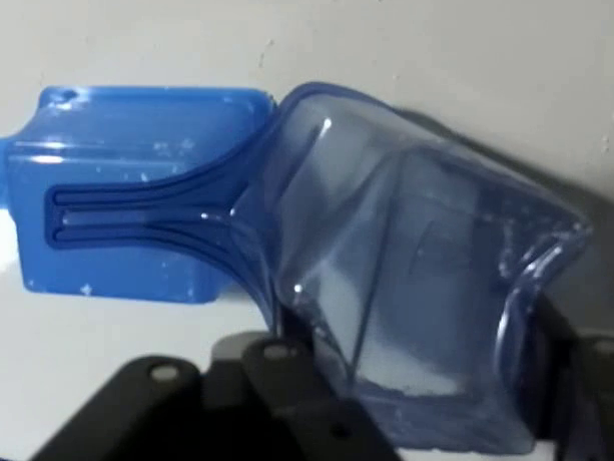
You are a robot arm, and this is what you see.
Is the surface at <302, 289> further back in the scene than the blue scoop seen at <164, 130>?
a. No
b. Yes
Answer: a. No
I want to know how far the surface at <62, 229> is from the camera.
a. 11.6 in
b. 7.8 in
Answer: b. 7.8 in
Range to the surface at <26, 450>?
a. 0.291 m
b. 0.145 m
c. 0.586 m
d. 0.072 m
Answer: a. 0.291 m
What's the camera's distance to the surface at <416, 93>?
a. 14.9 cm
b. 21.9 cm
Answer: b. 21.9 cm
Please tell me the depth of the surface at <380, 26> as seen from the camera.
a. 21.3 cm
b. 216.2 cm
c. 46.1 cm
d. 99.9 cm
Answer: a. 21.3 cm
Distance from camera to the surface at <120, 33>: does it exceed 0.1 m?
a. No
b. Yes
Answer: b. Yes
